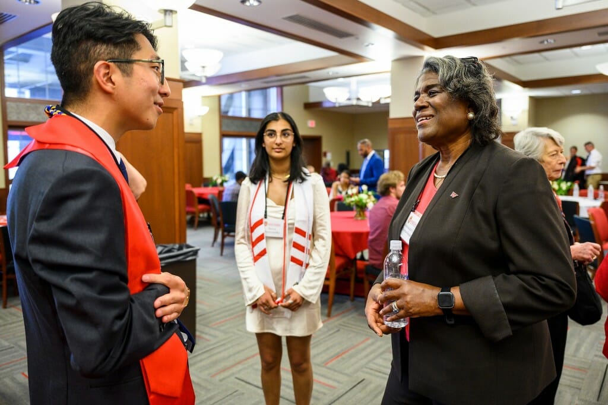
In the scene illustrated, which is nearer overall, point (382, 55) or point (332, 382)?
point (332, 382)

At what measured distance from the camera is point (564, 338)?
6.63 feet

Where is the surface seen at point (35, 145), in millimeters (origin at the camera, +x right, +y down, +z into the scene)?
(-581, -123, 973)

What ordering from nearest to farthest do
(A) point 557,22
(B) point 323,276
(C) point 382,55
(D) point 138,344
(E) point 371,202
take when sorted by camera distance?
(D) point 138,344, (B) point 323,276, (E) point 371,202, (A) point 557,22, (C) point 382,55

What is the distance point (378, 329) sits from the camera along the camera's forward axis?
1.42m

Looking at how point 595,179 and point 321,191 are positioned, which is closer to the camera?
point 321,191

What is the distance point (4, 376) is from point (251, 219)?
2267mm

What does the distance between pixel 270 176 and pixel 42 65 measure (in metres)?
9.32

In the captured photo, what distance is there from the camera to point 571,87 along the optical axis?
1225 centimetres

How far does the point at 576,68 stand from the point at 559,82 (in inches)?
19.1

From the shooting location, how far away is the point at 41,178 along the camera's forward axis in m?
0.90

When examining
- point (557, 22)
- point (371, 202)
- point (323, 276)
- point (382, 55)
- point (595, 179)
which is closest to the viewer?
point (323, 276)

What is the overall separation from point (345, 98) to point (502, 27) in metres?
4.20

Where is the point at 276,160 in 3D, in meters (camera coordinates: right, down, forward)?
(-0.15, -0.22, 2.39)

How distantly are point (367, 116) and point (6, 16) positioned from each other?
14.3 m

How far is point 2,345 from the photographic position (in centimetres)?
366

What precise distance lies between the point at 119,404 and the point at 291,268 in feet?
4.29

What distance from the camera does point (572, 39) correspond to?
7.36 m

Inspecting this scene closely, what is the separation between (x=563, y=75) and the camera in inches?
456

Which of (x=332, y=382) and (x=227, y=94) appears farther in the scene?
(x=227, y=94)

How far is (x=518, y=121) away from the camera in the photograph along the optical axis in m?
13.5

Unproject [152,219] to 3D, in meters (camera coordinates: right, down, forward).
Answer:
(-1.38, 0.15, 4.10)

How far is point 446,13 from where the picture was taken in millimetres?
7664
